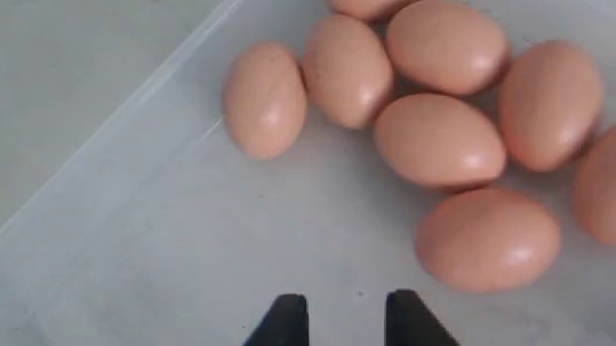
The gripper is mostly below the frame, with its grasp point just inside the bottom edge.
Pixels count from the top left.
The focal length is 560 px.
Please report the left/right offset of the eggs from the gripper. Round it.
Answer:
right 4 cm
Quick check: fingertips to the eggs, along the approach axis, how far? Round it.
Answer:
approximately 12 cm
